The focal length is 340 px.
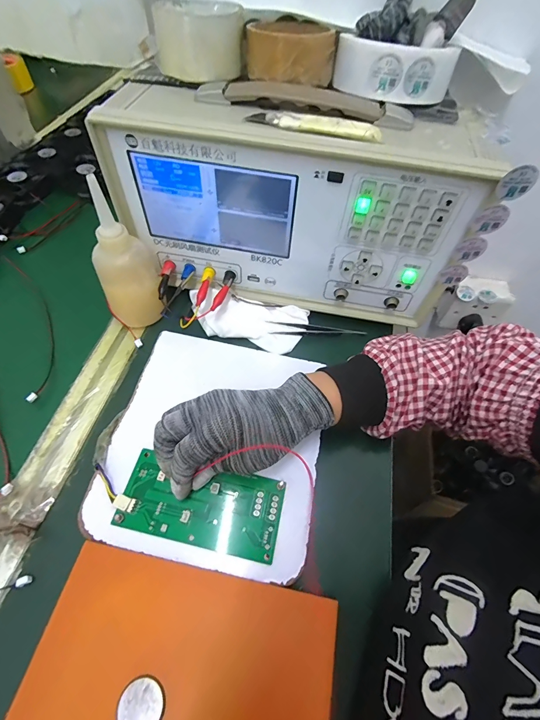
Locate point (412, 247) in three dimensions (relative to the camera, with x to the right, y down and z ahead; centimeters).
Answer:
(13.9, -11.0, 32.8)

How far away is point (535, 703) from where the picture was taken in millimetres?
154

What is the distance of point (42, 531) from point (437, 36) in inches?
21.25

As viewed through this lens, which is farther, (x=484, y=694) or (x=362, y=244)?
(x=362, y=244)

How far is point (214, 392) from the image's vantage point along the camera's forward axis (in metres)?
0.27

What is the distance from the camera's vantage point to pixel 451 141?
28.7cm

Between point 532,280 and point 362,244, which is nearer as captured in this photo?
point 362,244

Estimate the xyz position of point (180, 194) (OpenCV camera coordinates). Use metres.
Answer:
(-0.088, -0.163, 0.331)

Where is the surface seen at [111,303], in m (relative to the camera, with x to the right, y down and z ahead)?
(-0.180, -0.064, 0.381)

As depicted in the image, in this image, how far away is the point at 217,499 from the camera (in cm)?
28.9

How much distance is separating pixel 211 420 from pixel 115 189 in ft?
0.84

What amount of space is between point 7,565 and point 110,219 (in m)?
0.31

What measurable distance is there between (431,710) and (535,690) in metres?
0.06

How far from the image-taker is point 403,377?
315mm

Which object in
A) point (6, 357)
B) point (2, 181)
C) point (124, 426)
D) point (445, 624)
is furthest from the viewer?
point (2, 181)

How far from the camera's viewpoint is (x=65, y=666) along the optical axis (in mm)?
221

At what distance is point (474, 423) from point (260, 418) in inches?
7.77

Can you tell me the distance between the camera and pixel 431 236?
31.1cm

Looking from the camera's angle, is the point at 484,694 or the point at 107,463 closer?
the point at 484,694

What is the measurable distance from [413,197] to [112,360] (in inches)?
13.69

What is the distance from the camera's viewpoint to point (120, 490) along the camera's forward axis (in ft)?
0.94

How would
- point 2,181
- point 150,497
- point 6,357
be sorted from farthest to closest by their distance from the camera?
point 2,181 → point 6,357 → point 150,497

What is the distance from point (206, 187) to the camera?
1.052 feet
